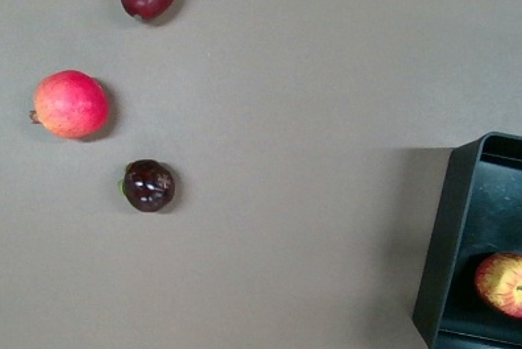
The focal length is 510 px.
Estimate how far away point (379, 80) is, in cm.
59.8
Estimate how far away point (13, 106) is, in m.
0.62
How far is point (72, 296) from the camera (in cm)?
64.6
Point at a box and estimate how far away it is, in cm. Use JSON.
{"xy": [502, 202], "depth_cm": 60.7}
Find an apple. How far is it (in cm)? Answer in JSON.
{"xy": [514, 283], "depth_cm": 55.2}
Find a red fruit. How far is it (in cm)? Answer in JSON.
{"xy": [70, 102], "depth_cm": 55.2}
